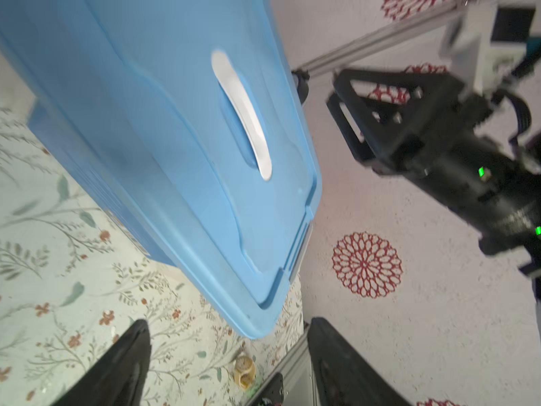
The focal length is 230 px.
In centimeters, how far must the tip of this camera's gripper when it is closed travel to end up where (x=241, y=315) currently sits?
10.3

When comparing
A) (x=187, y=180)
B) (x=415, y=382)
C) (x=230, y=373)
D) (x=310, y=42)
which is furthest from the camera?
(x=415, y=382)

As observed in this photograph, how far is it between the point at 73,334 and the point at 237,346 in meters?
0.312

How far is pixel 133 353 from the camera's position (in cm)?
7.4

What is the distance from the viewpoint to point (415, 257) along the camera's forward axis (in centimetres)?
63.9

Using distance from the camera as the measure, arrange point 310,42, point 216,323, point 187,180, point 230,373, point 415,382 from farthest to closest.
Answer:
point 415,382, point 310,42, point 230,373, point 216,323, point 187,180

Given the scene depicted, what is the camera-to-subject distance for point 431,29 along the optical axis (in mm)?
575

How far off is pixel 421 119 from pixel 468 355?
0.650m

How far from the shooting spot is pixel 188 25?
0.150 metres

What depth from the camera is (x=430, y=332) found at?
636 mm

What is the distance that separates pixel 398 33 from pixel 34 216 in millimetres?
773

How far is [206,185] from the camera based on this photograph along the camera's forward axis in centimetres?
16.1

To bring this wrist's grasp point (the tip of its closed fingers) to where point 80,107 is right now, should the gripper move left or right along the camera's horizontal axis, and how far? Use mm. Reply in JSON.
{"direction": "left", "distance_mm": 72}

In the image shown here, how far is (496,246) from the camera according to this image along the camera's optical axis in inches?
9.35

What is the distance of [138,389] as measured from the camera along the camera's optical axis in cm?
8.0

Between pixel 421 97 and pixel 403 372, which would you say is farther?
pixel 403 372

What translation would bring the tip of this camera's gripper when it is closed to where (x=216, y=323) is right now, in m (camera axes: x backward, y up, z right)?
(-0.314, -0.158, -0.085)

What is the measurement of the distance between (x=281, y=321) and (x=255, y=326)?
45.1cm

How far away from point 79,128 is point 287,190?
210 mm

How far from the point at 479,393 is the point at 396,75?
73.0 centimetres

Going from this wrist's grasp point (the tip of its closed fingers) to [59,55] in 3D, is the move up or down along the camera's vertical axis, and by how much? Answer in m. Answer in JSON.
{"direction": "up", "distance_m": 0.112}

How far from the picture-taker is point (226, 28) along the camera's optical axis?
0.184 metres

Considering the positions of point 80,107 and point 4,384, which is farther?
point 4,384

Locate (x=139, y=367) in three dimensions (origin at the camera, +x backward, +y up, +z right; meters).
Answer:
(-0.081, -0.060, -0.051)

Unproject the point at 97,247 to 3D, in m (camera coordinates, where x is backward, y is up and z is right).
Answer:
(-0.239, -0.050, -0.205)

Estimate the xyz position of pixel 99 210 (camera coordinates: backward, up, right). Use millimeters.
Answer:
(-242, -9, -205)

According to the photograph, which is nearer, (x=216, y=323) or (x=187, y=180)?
(x=187, y=180)
